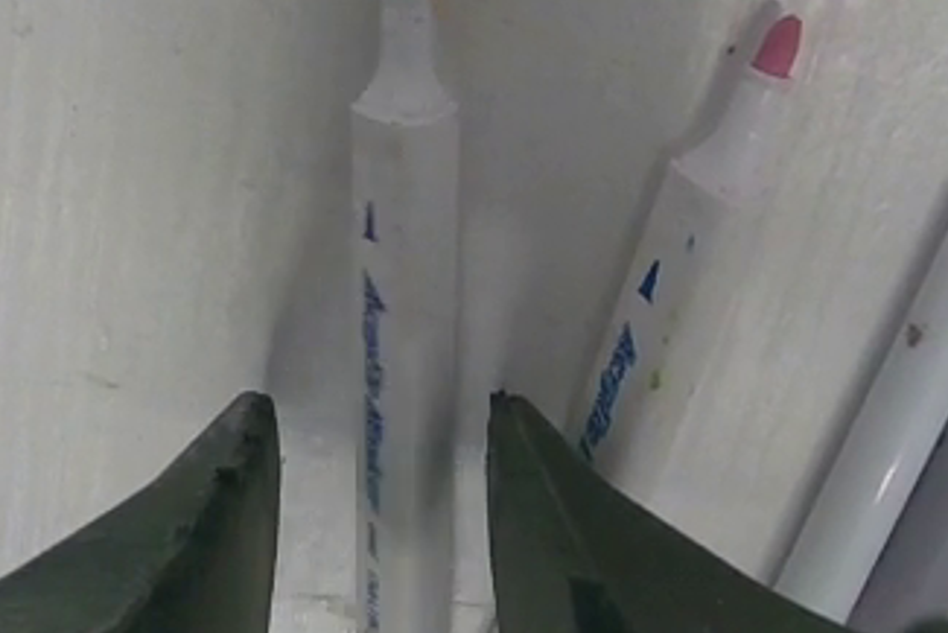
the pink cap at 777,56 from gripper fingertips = 6.6 centimetres.
